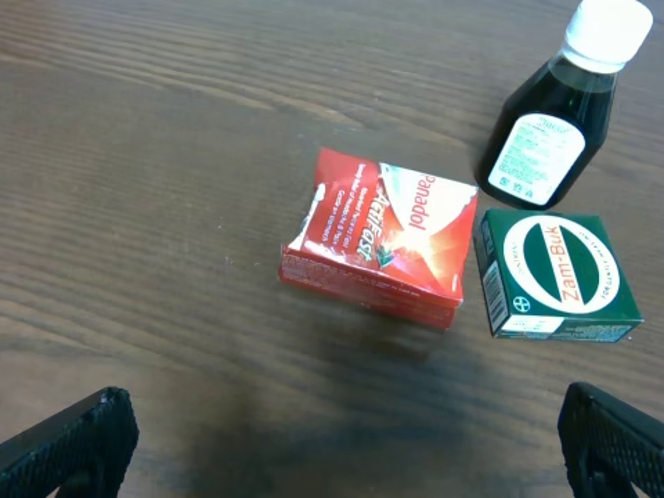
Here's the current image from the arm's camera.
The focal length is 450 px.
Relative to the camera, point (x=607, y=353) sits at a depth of 217 millimetres.
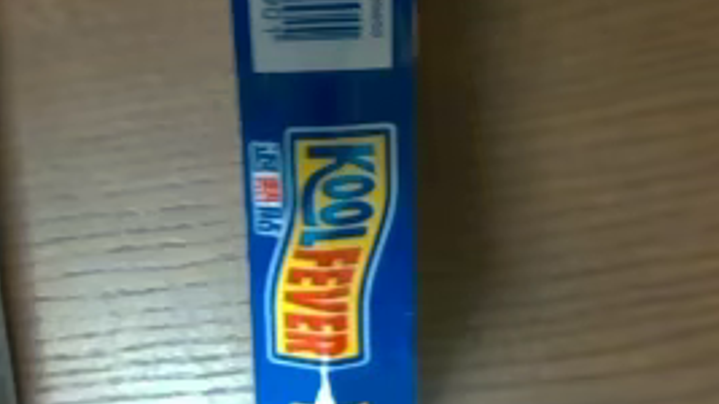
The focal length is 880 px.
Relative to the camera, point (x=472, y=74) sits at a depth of 216 millimetres.
